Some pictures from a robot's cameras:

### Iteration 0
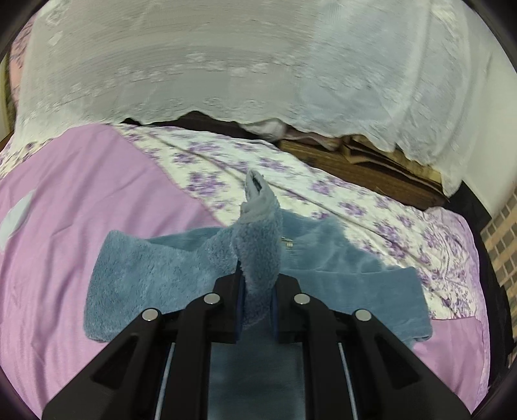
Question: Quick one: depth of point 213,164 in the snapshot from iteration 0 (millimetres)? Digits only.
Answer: 382

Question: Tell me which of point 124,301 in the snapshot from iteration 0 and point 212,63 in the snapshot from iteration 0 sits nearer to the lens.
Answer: point 124,301 in the snapshot from iteration 0


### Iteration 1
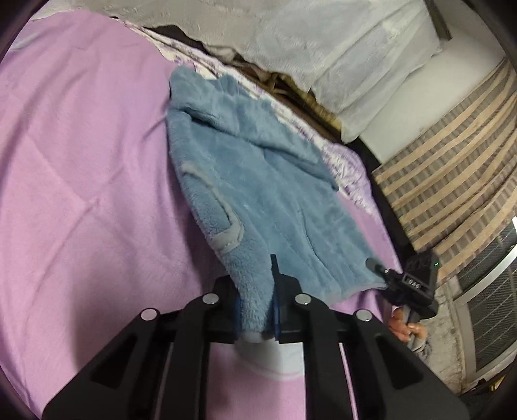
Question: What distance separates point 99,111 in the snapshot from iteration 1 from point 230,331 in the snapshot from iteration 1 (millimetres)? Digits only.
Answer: 207

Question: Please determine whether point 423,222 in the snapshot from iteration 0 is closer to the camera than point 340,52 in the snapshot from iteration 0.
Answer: No.


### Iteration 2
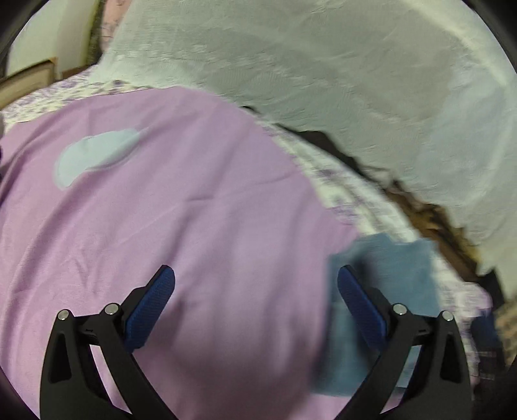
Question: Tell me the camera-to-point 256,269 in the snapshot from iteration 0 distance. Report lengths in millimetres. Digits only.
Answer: 86

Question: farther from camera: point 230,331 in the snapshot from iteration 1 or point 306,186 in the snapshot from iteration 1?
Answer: point 306,186 in the snapshot from iteration 1

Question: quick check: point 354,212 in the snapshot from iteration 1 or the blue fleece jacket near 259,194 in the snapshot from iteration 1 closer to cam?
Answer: blue fleece jacket near 259,194 in the snapshot from iteration 1

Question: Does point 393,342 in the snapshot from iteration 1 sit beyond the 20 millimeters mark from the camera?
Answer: Yes.

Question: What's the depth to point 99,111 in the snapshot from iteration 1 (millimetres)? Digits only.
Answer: 126

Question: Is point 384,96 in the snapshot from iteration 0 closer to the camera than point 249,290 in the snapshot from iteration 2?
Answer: No.

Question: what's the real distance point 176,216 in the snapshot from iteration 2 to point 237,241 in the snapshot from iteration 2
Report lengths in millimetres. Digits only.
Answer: 71

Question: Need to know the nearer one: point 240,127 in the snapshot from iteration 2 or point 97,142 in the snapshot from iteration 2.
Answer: point 97,142 in the snapshot from iteration 2

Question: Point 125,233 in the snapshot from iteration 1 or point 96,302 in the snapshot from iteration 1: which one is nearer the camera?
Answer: point 96,302 in the snapshot from iteration 1

